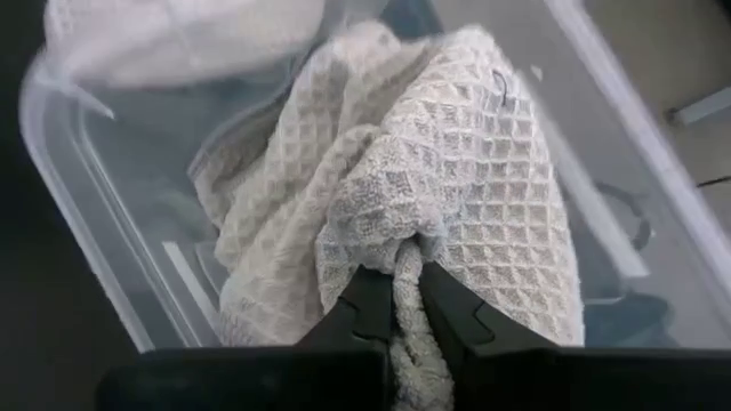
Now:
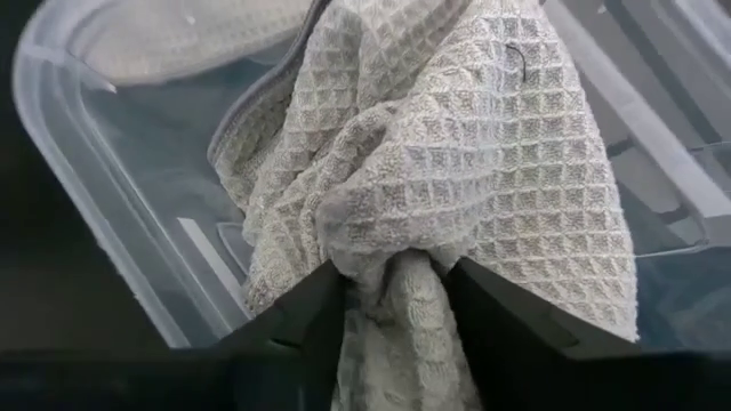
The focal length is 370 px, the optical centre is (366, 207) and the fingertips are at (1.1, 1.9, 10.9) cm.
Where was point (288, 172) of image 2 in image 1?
[267, 200]
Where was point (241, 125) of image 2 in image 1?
[224, 147]
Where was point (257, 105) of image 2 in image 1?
[243, 135]
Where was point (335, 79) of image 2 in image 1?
[317, 115]
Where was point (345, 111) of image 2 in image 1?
[324, 145]
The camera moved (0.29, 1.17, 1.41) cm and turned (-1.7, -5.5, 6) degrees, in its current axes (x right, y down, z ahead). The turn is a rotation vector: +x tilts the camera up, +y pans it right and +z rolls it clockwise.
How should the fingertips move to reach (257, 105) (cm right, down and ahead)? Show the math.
Same point in image 1: (243, 135)
Lens distortion: small
With the camera's turn undone = (243, 135) rotated by (1.7, 5.5, -6) degrees = (274, 137)
Disparity in y = 137 - 105 = 32 px
Pixels from centre = 137 - 207 = -70 px
Depth = (focal length * move down - pixels from centre * move ahead) / disparity = (370 * 1.17 - (-70) * 1.41) / 32 = (432.9 - (-98.7)) / 32 = 531.6 / 32 = 16.6 cm
Right of the camera = (x - centre x) * depth / focal length = (257 - 366) * 16.6 / 370 = -4.9 cm
Down from the camera = (y - centre y) * depth / focal length = (105 - 207) * 16.6 / 370 = -4.6 cm
From the fingertips = (right, down, depth) - fingertips = (-4.9, -4.6, 16.6) - (1.1, 1.9, 10.9) = (-6.0, -6.5, 5.7) cm
Between the fingers? no
